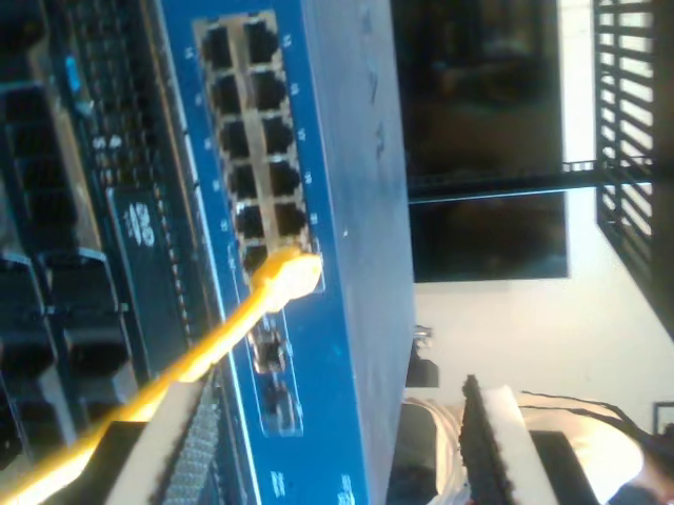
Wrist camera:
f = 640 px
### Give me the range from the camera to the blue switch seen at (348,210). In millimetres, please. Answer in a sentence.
From the viewpoint of this photo, the blue switch seen at (348,210) is 232 mm away.

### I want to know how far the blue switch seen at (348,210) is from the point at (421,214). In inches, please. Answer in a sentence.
Measured point to point, the blue switch seen at (348,210) and the point at (421,214) are 112.7 in apart.

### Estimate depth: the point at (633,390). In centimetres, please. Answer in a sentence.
The point at (633,390) appears at a camera distance of 316.7 cm.

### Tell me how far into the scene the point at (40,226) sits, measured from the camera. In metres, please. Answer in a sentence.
The estimated depth of the point at (40,226) from the camera is 0.210 m.

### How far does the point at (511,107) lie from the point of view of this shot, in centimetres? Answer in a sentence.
Relative to the camera, the point at (511,107) sits at a depth of 255.2 cm.

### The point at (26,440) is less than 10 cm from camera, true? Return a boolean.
false

